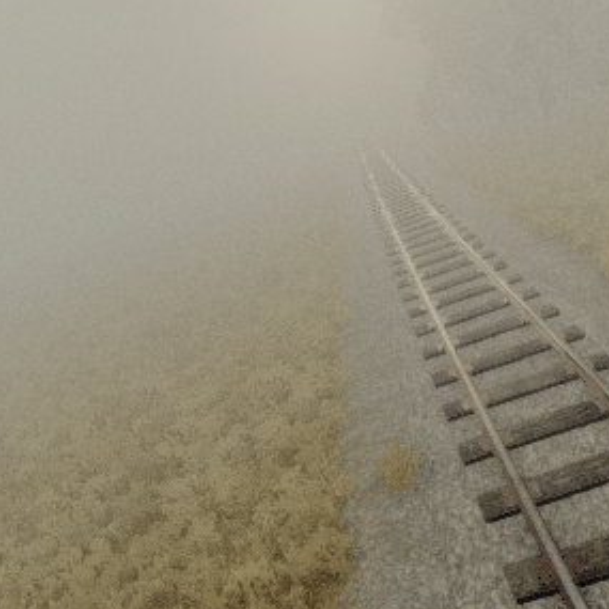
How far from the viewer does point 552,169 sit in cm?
2430

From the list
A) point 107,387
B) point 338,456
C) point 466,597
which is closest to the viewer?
point 466,597

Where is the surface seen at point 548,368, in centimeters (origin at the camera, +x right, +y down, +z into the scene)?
(365, 95, 992)

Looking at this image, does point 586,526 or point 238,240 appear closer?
point 586,526

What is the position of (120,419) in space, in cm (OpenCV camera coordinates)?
(-416, 264, 1631)

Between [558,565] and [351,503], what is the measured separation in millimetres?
3570

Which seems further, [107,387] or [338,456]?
[107,387]

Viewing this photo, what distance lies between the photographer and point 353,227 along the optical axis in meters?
27.9

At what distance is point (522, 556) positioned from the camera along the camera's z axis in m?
6.56

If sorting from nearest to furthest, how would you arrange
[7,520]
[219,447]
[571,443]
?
[571,443]
[219,447]
[7,520]

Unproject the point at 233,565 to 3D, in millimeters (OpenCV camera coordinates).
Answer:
(-863, 3336, 8986)

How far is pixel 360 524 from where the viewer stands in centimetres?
854

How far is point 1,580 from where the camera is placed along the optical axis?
34.1ft

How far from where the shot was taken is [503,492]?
24.6ft

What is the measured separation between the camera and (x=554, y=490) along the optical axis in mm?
7193

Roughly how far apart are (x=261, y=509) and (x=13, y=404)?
45.0ft

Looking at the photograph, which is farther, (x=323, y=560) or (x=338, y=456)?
(x=338, y=456)

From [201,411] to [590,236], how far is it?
1010 centimetres

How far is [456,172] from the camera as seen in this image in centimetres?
3226

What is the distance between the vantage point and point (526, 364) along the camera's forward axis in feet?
33.8
